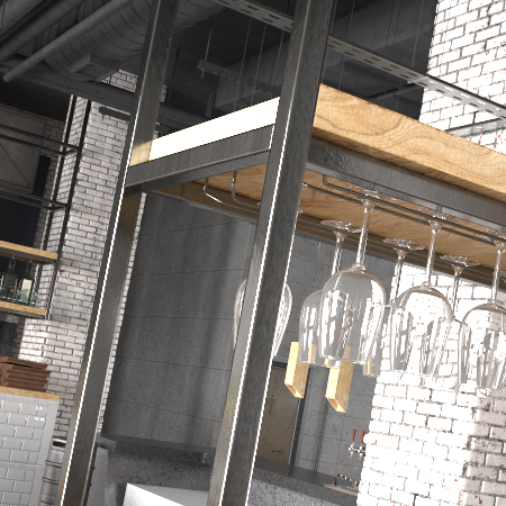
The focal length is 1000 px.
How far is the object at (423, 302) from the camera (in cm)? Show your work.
Opposite edges: (440, 220), (394, 372)
True size ~ 26.0 cm
Apparent size = sqrt((440 - 394)**2 + (372 - 220)**2) = 159 px
Depth = focal length * true size / apparent size = 1000 * 26.0 / 159 = 163.5 cm
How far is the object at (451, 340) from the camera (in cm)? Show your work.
Opposite edges: (460, 256), (439, 387)
True size ~ 26.9 cm
Apparent size = sqrt((460 - 439)**2 + (387 - 256)**2) = 133 px
Depth = focal length * true size / apparent size = 1000 * 26.9 / 133 = 202.3 cm
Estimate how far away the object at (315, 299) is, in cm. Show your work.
Opposite edges: (334, 220), (309, 365)
True size ~ 27.8 cm
Apparent size = sqrt((334 - 309)**2 + (365 - 220)**2) = 147 px
Depth = focal length * true size / apparent size = 1000 * 27.8 / 147 = 189.1 cm
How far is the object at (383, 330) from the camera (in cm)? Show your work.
Opposite edges: (403, 239), (363, 374)
True size ~ 27.7 cm
Apparent size = sqrt((403 - 363)**2 + (374 - 239)**2) = 141 px
Depth = focal length * true size / apparent size = 1000 * 27.7 / 141 = 196.5 cm
